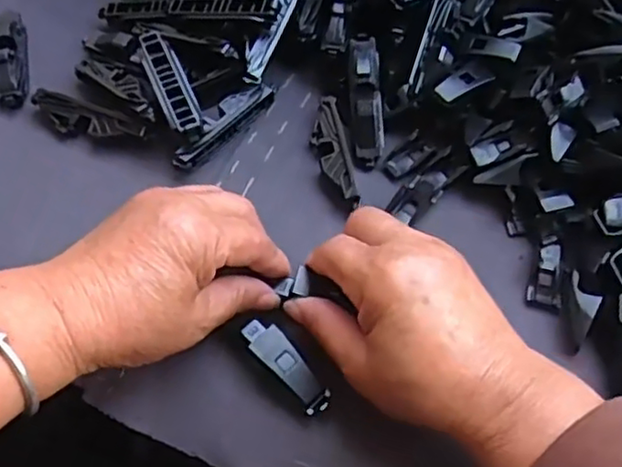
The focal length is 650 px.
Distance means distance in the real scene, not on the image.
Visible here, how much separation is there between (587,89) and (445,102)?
0.084 meters

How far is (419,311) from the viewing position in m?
0.272

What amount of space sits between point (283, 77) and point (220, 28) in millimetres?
50

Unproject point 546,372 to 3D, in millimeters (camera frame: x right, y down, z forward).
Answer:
(99, 59, 276)

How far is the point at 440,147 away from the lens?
0.391 metres

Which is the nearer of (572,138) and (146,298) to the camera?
(146,298)

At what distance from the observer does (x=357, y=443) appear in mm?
321

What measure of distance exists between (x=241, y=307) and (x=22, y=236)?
15.5 centimetres

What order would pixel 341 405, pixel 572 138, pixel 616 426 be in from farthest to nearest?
pixel 572 138 → pixel 341 405 → pixel 616 426

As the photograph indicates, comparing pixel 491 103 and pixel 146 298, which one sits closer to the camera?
pixel 146 298

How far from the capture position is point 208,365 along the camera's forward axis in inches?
13.40

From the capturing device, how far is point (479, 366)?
271 mm

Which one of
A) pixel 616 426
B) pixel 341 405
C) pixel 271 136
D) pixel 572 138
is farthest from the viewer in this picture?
pixel 271 136

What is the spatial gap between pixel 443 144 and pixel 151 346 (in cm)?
21.0

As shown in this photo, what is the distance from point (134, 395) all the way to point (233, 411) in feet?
0.172

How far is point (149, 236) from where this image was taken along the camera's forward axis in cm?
28.2

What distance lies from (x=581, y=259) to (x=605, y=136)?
7.0 cm

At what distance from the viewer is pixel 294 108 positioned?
1.373 ft

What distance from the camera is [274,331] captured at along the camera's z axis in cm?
32.4

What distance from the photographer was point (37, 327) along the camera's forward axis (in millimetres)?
254

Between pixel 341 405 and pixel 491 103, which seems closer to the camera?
pixel 341 405

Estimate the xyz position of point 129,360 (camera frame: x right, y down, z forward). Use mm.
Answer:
(-78, 55, 282)

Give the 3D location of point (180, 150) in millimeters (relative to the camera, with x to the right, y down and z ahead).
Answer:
(-76, -48, 382)
